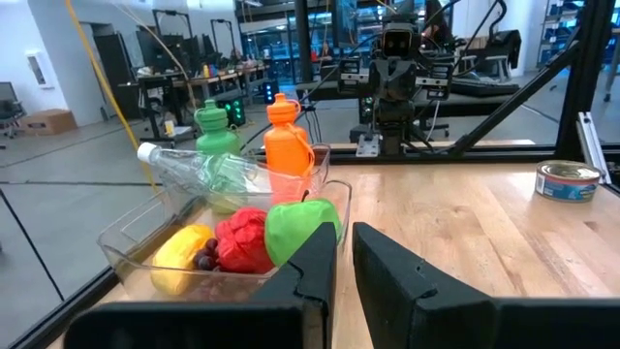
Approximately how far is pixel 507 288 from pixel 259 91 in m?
5.440

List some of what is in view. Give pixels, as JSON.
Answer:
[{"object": "container", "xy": [126, 254]}]

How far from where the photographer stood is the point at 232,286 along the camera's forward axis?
303 millimetres

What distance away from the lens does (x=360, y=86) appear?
54.1 cm

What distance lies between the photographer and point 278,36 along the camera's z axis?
515.9 centimetres

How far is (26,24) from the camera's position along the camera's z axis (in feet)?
16.306

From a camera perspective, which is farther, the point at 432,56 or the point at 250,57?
the point at 250,57

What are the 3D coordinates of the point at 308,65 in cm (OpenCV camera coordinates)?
(-1.5, -43.8, 122.3)

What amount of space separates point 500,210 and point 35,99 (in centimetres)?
717.1

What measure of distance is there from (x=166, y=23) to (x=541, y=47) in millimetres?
5915

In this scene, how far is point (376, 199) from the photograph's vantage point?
59.0 cm

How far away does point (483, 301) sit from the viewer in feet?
0.127

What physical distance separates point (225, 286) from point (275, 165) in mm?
259

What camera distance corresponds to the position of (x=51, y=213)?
2741 mm

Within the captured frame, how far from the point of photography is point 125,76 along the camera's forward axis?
4812mm

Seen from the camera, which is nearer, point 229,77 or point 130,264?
point 130,264

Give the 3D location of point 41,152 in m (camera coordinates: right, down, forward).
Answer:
(-4.103, -0.378, 4.691)

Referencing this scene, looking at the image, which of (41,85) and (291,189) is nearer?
(291,189)
